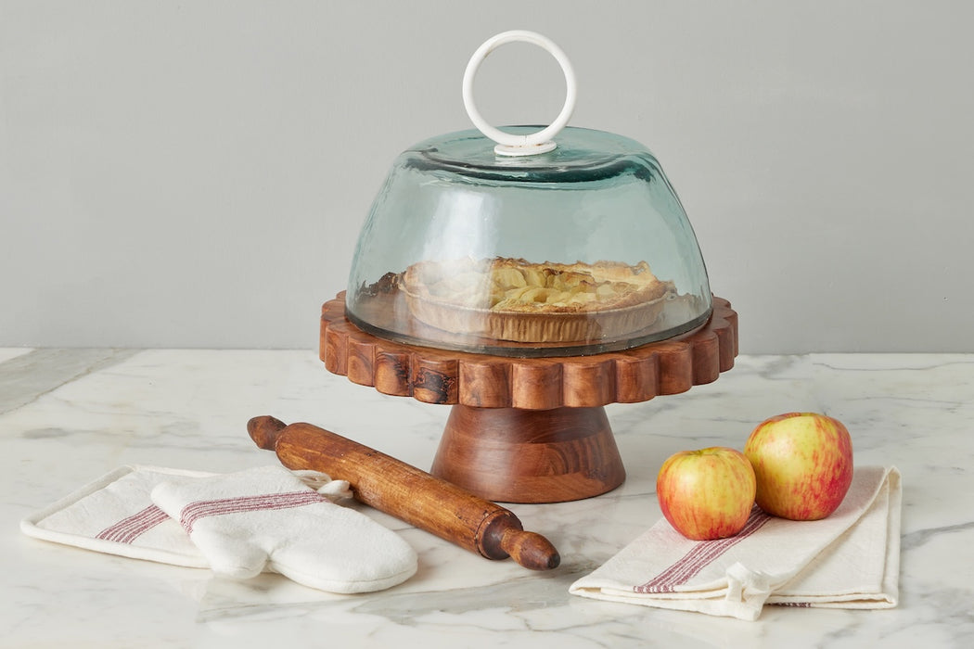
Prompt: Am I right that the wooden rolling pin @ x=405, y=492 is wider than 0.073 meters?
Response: No

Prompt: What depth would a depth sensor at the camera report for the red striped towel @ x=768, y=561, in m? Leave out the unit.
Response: 1.37

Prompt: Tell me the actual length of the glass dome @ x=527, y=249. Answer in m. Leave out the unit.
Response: 0.27

